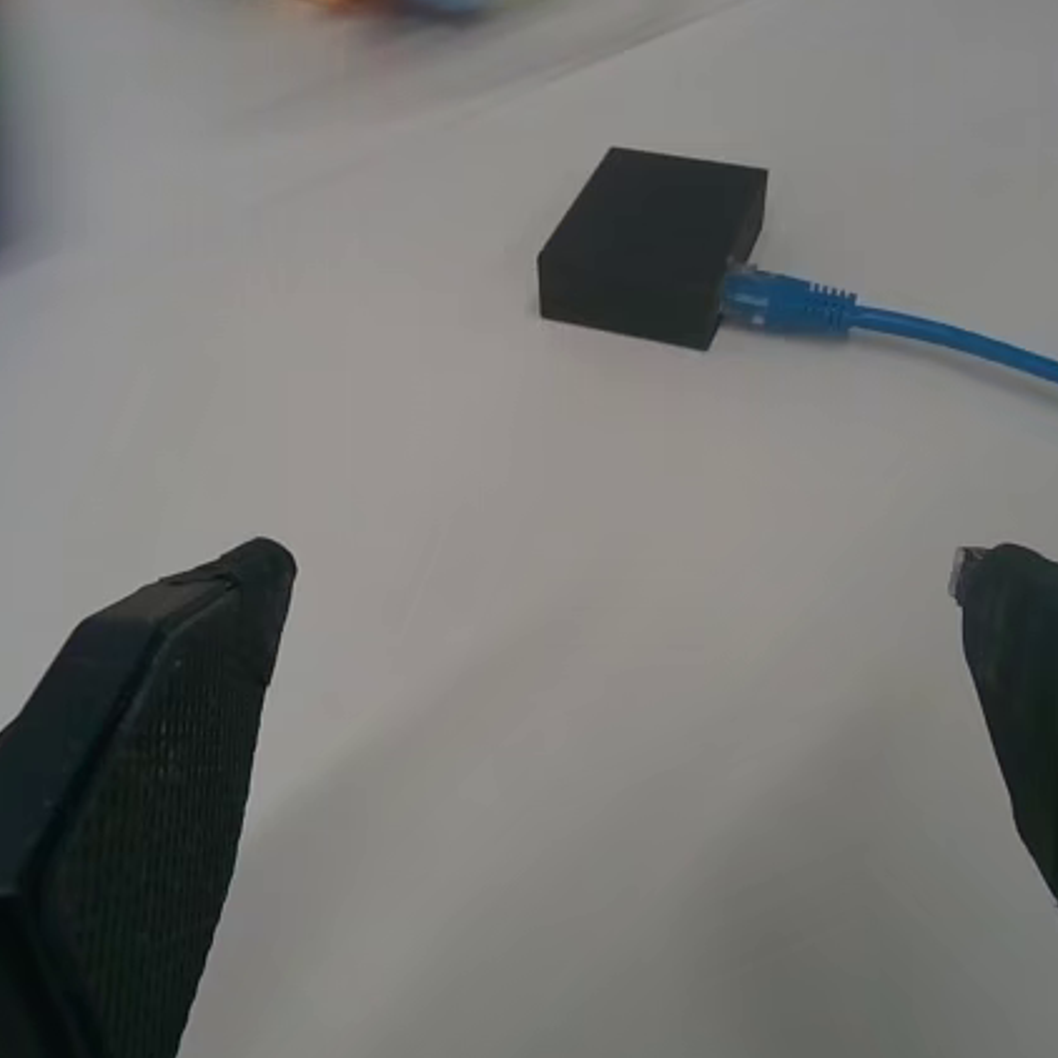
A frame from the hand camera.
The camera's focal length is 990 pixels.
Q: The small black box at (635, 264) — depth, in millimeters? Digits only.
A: 231
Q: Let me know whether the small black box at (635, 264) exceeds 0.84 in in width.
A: Yes.
